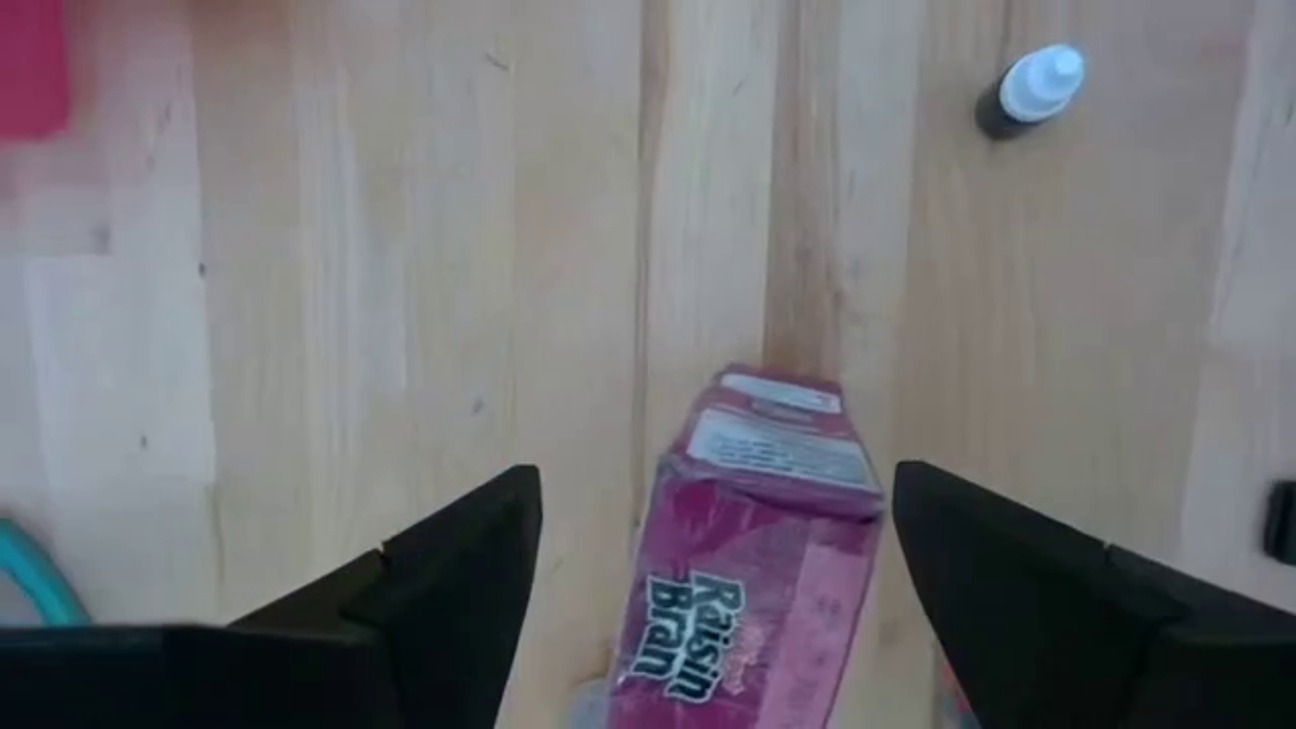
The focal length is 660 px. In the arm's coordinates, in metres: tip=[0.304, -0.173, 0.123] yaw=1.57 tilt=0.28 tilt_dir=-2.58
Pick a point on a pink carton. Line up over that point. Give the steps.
Pink carton: at (754, 545)
Where the gripper would land: (718, 463)
Gap right in the image ≈ 0.007 m
Gap up in the image ≈ -0.015 m
Image right, in the arm's axes = (cos(yaw), sin(yaw)) = (cos(1.57), sin(1.57)) = (0.001, 1.000)
Image up, in the arm's axes = (-sin(yaw), cos(yaw)) = (-1.000, 0.001)
Move = gap right · image right + gap up · image up = 0.007 · (0.001, 1.000) + (-0.015) · (-1.000, 0.001) = (0.015, 0.007) m
New position = tip + move = (0.304, -0.173) + (0.015, 0.007) = (0.319, -0.166) m
Distance to move = √(0.015² + 0.007²) = 0.017 m
Lined up before moving (within 0.02 m)? 0.017 < 0.02, so yes
